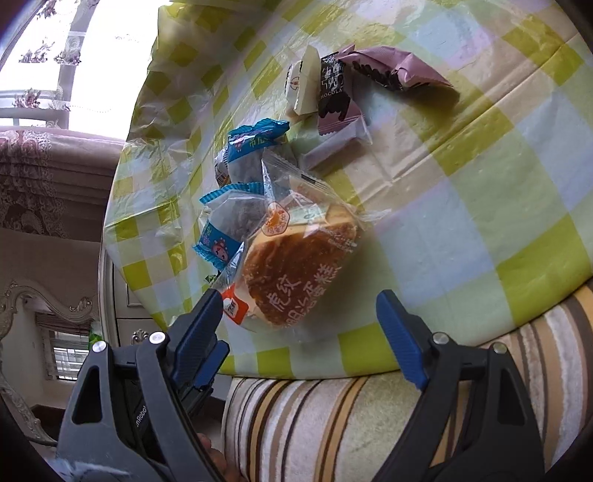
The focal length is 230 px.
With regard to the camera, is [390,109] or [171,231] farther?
[171,231]

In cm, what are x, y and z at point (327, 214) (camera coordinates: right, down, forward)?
(1.5, -0.9, 12.7)

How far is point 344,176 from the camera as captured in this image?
156 mm

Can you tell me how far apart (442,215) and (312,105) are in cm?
12.3

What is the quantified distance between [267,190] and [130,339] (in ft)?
2.24

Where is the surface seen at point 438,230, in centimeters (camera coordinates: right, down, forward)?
(7.6, 0.0, 10.8)

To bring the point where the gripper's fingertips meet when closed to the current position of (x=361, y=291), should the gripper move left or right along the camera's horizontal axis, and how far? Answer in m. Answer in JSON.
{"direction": "right", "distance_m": 0.039}

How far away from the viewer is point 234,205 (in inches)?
6.80

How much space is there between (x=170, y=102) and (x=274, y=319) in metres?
0.55

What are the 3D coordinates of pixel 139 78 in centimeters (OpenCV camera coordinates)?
(-53.1, -50.8, 48.4)

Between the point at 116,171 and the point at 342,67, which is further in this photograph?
the point at 116,171

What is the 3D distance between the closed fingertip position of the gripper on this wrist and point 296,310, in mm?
12

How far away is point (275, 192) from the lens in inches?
5.00

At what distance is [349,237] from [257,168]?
0.10m

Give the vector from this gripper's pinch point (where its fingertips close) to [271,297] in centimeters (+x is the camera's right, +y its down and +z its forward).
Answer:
(-1.9, 0.3, 0.4)

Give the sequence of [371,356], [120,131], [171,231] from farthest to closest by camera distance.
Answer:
[120,131], [171,231], [371,356]

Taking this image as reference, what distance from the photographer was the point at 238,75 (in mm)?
325

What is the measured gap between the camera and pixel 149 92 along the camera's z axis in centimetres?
38.8

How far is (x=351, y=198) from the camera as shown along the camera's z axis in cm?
15.2

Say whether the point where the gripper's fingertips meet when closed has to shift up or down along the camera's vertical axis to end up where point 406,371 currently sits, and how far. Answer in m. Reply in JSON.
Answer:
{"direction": "down", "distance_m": 0.019}

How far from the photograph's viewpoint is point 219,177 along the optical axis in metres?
0.26

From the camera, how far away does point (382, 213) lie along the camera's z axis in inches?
5.28

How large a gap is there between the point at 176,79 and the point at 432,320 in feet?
2.00

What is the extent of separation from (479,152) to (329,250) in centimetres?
10.3

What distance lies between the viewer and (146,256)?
39.7 centimetres

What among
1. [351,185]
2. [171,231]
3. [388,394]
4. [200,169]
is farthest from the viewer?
[171,231]

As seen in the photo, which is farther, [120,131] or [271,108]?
[120,131]
